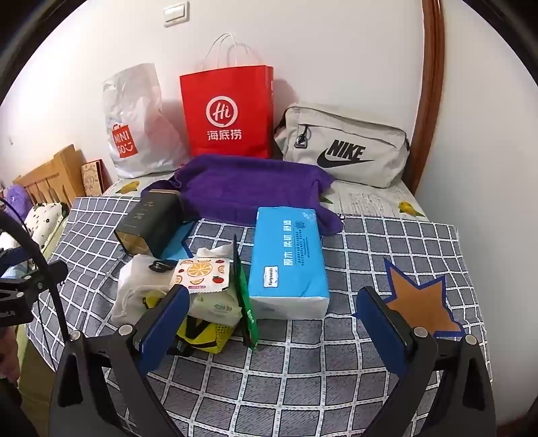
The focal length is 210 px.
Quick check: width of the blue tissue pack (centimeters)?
8.4 cm

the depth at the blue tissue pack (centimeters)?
21.0 cm

